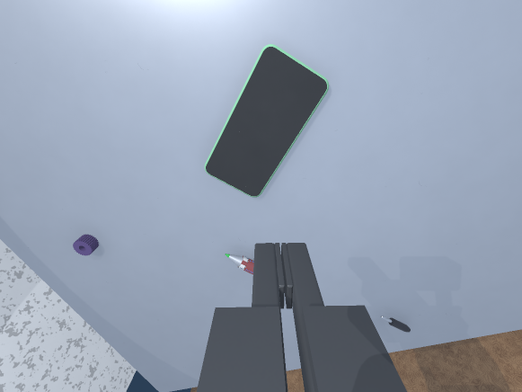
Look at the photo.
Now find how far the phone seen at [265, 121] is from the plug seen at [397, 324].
13.5 in

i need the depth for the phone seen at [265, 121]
9.7 in

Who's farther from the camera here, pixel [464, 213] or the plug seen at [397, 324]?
the plug seen at [397, 324]

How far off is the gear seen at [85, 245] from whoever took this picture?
13.4 in

